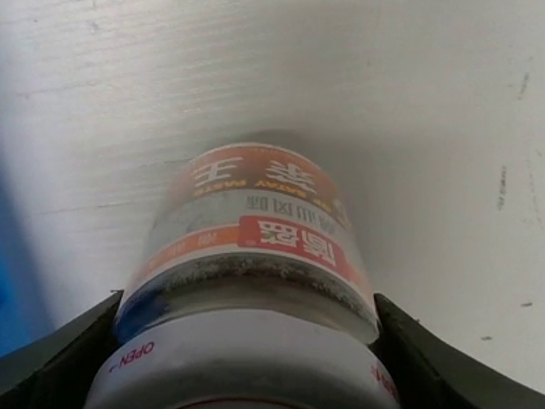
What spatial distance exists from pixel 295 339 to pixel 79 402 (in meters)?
0.045

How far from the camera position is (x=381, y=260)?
0.212 m

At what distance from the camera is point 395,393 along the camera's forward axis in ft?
0.296

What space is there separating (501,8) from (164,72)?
0.362 ft

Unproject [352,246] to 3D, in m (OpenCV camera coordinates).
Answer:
(0.019, 0.010, 0.131)

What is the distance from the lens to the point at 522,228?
0.208m

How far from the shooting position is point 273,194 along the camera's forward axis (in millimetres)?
124

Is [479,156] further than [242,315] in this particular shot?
Yes

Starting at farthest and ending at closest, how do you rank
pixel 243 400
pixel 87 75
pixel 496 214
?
pixel 496 214, pixel 87 75, pixel 243 400

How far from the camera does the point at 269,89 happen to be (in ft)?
0.606

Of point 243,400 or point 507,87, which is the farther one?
point 507,87

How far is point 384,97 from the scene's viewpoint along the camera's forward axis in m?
0.186

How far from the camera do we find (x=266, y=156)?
0.475 feet

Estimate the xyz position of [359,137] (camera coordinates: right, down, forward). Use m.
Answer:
(0.031, -0.023, 0.192)

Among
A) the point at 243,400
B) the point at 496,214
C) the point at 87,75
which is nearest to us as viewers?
the point at 243,400

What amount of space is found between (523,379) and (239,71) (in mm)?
185

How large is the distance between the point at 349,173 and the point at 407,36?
50 millimetres

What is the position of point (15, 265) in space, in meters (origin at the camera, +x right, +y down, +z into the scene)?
(-0.101, 0.024, 0.212)

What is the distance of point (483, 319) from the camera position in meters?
0.225

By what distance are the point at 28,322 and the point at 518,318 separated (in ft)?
0.679

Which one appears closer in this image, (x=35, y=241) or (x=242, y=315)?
(x=242, y=315)

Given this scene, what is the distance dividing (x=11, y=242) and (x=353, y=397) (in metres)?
0.170

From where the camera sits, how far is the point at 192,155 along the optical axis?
19.4 cm
